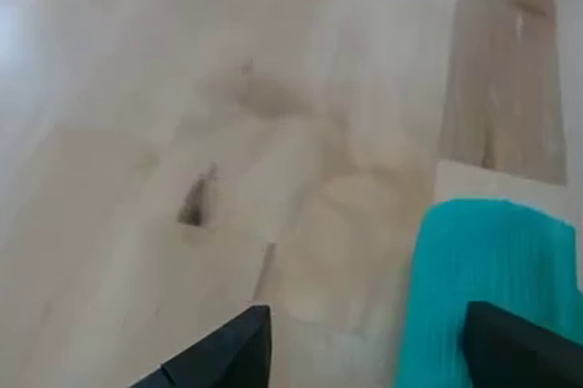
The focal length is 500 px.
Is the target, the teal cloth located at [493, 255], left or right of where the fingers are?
Right
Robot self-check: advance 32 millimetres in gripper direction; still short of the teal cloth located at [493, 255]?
Nope
